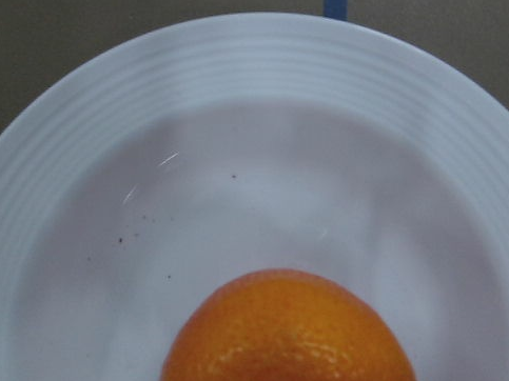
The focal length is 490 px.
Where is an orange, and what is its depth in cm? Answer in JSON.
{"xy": [280, 331], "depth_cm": 13.8}
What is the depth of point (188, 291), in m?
0.182
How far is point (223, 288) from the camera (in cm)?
15.9
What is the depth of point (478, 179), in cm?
16.5
